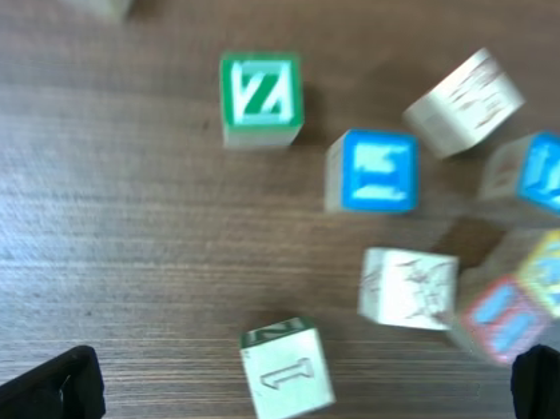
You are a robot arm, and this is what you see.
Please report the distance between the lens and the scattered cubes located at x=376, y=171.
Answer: 17.2 centimeters
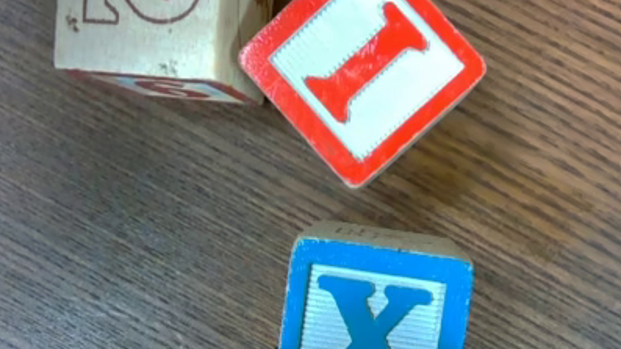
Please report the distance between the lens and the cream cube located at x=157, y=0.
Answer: 8.7 centimeters
